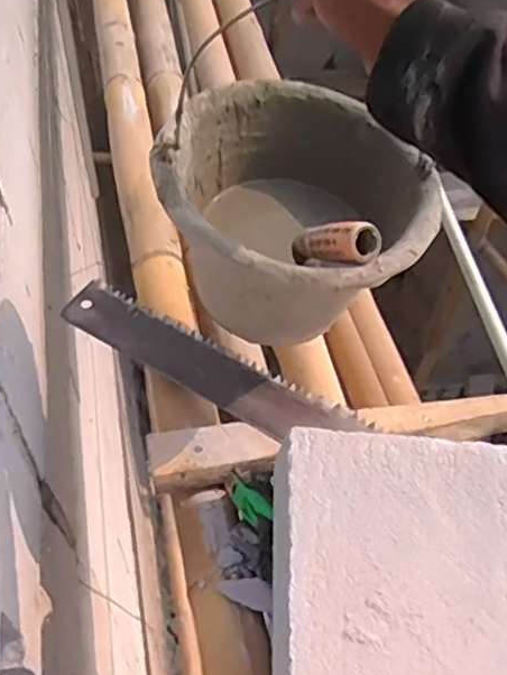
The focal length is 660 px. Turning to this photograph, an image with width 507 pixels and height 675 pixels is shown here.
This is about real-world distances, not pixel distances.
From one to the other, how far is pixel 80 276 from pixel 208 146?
94.8 cm

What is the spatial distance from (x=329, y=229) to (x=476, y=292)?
576mm

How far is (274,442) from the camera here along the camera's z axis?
0.651 meters

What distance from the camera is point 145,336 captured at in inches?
28.66

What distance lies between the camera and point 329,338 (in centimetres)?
83.6

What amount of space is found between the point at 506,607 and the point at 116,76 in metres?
0.999

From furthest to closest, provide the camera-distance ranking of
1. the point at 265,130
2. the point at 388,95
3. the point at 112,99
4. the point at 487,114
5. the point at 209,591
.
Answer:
the point at 112,99
the point at 265,130
the point at 209,591
the point at 388,95
the point at 487,114

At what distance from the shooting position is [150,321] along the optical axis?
2.420ft

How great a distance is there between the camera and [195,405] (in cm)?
73.2

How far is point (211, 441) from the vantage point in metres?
0.647

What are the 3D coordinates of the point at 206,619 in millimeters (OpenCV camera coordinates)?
(-42, 253, 585)

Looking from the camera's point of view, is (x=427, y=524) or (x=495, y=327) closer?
(x=427, y=524)

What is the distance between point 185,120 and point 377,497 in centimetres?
36.2

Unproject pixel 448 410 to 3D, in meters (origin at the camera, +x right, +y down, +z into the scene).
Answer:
(0.206, 0.078, 0.696)

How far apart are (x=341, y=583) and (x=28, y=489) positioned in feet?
1.181

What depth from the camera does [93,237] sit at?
69.82 inches

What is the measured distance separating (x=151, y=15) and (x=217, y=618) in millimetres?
1172

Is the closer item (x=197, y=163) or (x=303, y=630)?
(x=303, y=630)

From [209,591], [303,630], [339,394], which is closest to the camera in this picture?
[303,630]

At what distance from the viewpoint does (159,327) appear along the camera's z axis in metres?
0.735

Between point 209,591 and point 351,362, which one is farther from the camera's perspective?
point 351,362

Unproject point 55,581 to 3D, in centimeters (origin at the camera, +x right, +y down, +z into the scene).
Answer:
(-22.4, 27.6, 74.3)

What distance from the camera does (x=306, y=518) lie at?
0.500 m
